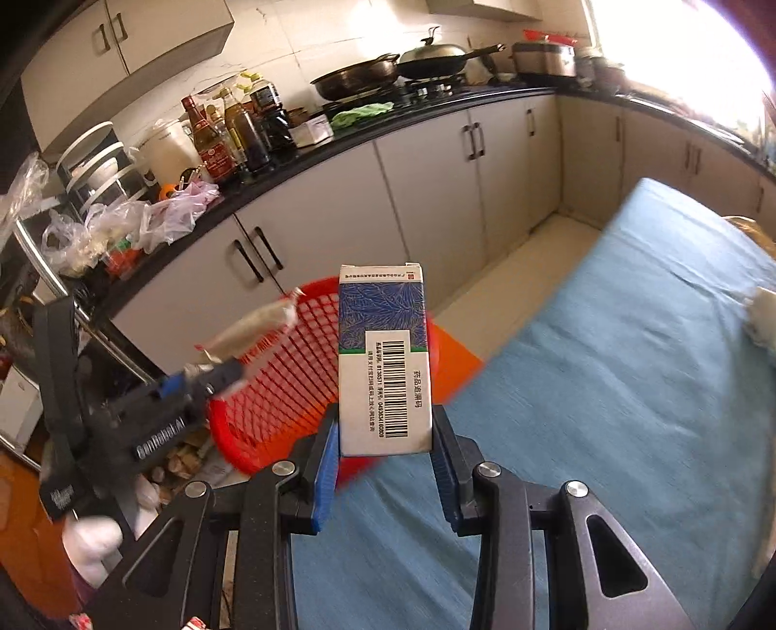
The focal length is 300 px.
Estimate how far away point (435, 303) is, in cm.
115.0
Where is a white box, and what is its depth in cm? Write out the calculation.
Position in the image: (383, 333)
Edge pixels: (382, 266), (386, 454)
Size in pixels = sqrt((386 - 382)^2 + (454 - 266)^2) = 188 px
Actual size: about 7.2 cm
Depth = focal length * actual size / size in pixels = 300 * 7.2 / 188 = 11.5 cm
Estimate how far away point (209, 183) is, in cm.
54.5
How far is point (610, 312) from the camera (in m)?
0.185
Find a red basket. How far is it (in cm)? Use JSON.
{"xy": [257, 425], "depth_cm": 27.0}
